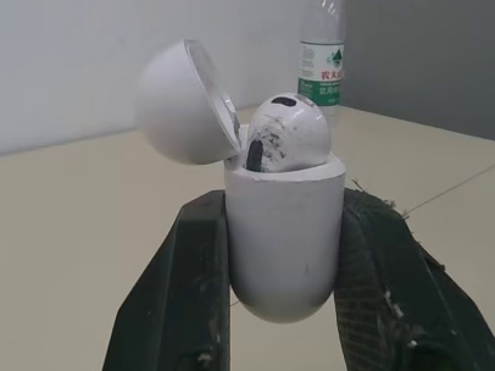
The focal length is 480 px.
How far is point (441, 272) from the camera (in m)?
0.068
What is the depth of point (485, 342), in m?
0.061
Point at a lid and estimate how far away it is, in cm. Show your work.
Location: (185, 115)
Edges: (157, 56), (209, 162)
Size in the image = sqrt((209 - 157)**2 + (162 - 56)**2) = 118 px
Real size ~ 1.9 cm
Depth = focal length * real size / size in the image = 480 * 1.9 / 118 = 7.7 cm
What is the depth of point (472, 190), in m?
0.524
